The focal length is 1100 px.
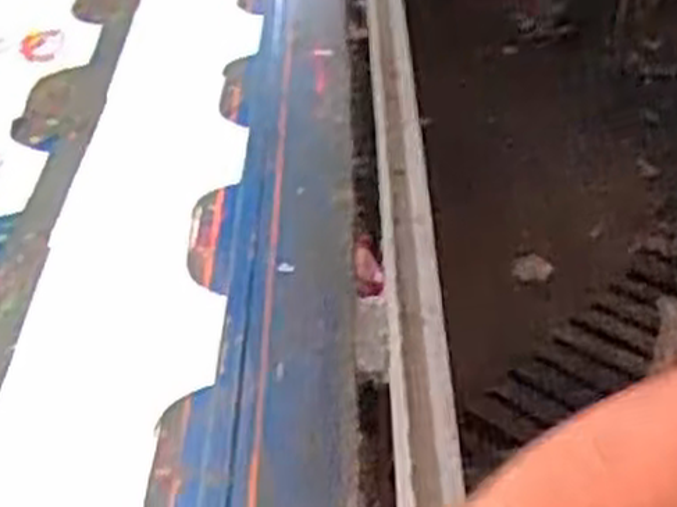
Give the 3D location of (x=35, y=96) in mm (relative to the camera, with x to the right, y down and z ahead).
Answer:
(-282, -146, 1009)

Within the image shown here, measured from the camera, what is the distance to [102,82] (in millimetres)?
1040

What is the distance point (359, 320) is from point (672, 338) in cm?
146.6

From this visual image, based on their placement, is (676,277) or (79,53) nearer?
(79,53)

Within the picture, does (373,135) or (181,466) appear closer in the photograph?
(181,466)

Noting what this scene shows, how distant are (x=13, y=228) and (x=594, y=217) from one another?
199.6cm

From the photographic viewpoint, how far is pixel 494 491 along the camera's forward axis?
0.42 meters

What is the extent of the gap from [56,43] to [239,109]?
9.13 inches

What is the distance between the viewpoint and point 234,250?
82.1 centimetres

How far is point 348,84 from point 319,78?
0.03m

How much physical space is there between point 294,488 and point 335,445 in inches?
2.03

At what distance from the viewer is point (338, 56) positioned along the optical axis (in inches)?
41.85

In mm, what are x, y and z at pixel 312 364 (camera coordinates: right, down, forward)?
(-18, 74, 739)

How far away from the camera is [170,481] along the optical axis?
25.46 inches

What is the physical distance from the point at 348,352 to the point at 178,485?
6.54 inches

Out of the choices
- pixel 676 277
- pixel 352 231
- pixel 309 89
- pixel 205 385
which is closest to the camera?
pixel 205 385

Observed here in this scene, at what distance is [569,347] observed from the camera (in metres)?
2.04

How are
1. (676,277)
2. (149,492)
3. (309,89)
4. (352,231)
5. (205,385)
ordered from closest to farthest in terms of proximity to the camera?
(149,492), (205,385), (352,231), (309,89), (676,277)

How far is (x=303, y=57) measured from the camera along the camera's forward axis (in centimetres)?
105.9

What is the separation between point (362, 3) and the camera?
1.40m

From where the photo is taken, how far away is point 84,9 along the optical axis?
4.347ft

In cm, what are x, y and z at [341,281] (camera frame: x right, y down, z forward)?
(0.2, 2.1, 84.1)

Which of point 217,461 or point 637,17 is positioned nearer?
point 217,461
